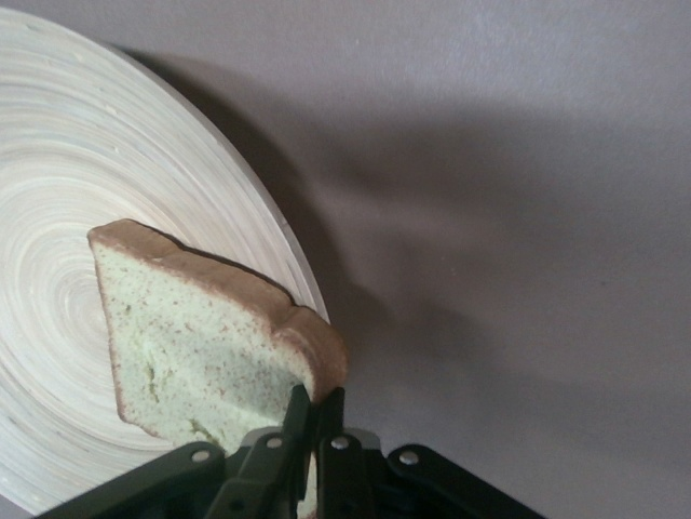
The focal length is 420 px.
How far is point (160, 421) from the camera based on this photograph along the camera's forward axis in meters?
0.206

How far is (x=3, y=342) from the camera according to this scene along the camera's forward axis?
10.14 inches

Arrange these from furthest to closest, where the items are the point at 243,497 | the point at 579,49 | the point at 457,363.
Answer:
the point at 457,363 > the point at 579,49 > the point at 243,497

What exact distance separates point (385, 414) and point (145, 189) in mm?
163

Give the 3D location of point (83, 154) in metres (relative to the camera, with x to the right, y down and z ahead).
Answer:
(-0.120, -0.049, 0.188)

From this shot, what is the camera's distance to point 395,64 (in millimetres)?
162

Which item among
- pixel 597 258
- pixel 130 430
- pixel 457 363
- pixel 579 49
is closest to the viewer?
pixel 579 49

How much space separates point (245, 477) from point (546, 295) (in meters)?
0.140

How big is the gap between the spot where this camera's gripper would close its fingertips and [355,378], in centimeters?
5.7

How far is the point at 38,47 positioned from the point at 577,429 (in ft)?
0.922

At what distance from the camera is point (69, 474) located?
0.895 ft

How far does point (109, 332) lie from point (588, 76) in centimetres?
23.3

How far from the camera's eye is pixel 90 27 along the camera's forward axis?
18.8 cm

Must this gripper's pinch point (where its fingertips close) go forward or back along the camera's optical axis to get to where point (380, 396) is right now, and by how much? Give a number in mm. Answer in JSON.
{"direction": "forward", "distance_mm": 55}

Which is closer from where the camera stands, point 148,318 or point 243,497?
point 243,497

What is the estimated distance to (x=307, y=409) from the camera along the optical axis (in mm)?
141

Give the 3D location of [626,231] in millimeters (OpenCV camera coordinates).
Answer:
(109, -11, 162)

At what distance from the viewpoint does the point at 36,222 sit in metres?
0.217

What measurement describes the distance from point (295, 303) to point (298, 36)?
108 mm

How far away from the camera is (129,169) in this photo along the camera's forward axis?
18.3 cm

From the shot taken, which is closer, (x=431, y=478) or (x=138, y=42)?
(x=431, y=478)

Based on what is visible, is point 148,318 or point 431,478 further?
point 148,318

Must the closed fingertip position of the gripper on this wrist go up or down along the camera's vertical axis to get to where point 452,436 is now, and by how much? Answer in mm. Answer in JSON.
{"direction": "down", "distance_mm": 31}

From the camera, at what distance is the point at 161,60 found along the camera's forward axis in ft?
0.607

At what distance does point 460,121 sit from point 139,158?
0.134 m

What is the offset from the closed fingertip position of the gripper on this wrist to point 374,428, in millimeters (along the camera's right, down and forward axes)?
(25, 32, 64)

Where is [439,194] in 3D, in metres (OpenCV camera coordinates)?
(0.038, -0.028, 0.175)
